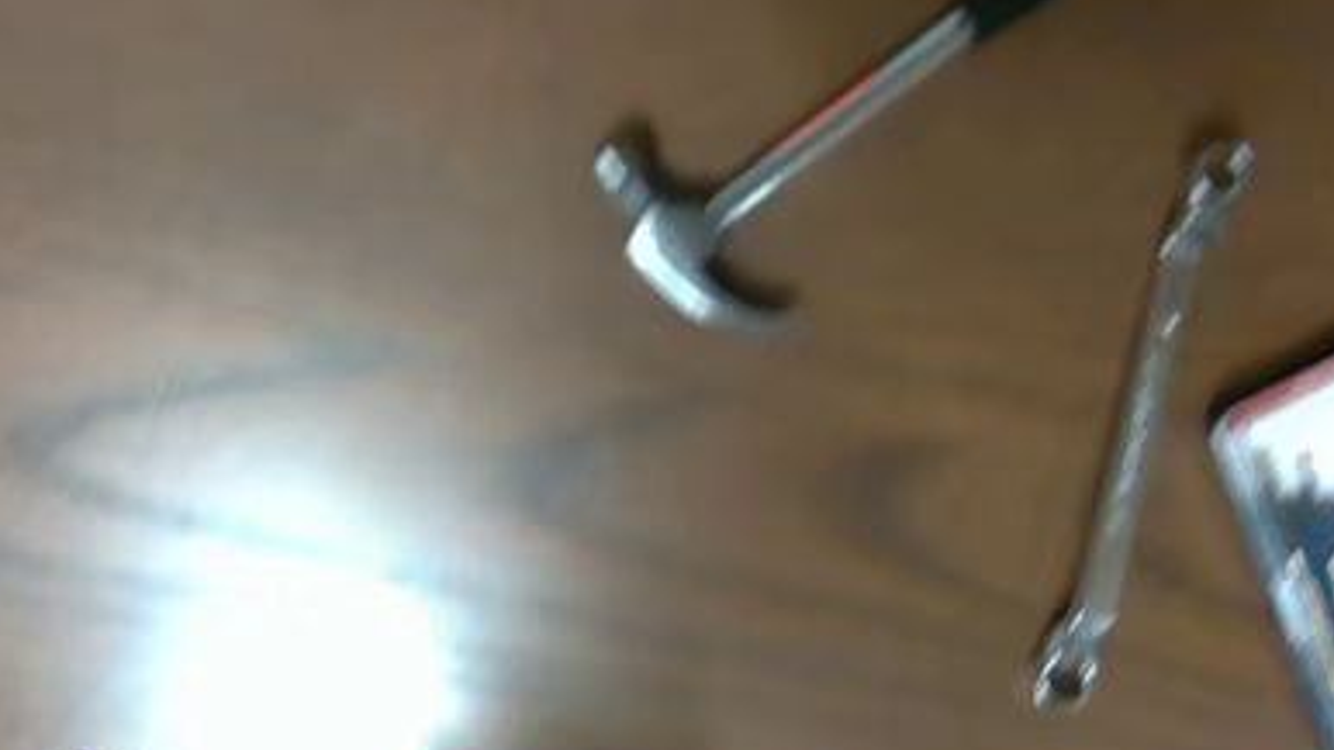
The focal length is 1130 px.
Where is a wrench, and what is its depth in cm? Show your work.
Pixel: (1069, 661)
Edge pixels: (1052, 707), (1227, 142)
Apparent size = √((1227 - 1052)² + (707 - 142)²) = 591 px
True size ≈ 17.0 cm
Distance = focal length × true size / apparent size = 1130 × 17.0 / 591 = 32.5 cm
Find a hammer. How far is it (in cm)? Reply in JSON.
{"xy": [686, 222], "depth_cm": 30.3}
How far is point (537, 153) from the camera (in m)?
0.298
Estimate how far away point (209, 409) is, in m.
0.312
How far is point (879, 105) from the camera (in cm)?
29.8
